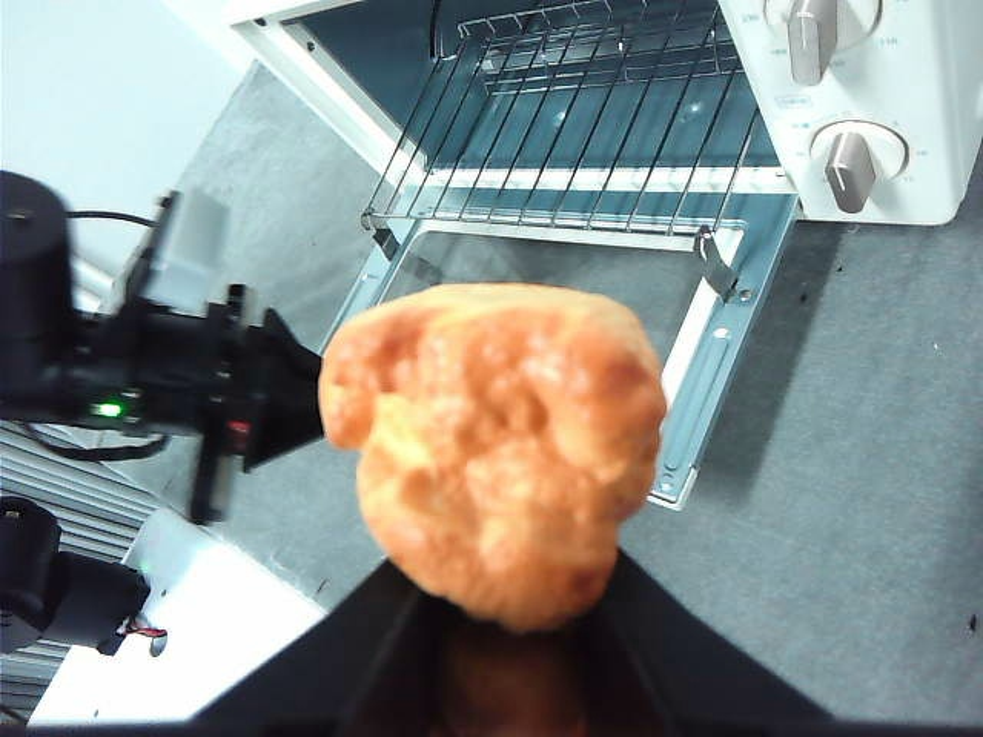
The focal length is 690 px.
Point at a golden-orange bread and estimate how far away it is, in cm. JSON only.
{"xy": [499, 406], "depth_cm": 7.9}
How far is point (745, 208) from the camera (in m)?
0.354
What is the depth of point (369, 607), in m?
0.085
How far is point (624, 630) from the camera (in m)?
0.081
